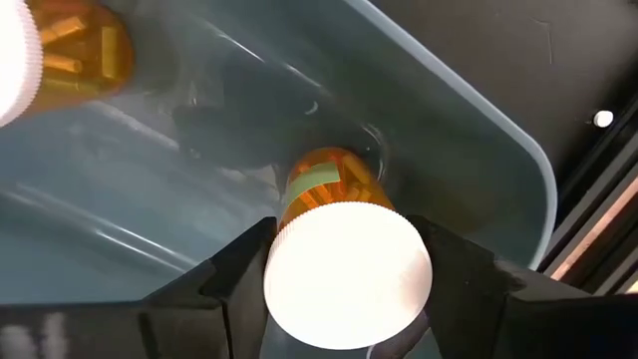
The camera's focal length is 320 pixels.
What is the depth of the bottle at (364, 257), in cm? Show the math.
True size ≈ 4.1 cm
Edges: (277, 234), (430, 274)
Apparent size = sqrt((430 - 277)^2 + (274 - 234)^2) = 158 px
Distance from the camera = focal length * true size / apparent size = 320 * 4.1 / 158 = 8.3 cm
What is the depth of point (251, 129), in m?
0.149
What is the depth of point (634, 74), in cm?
16.2
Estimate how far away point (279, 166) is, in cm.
15.3
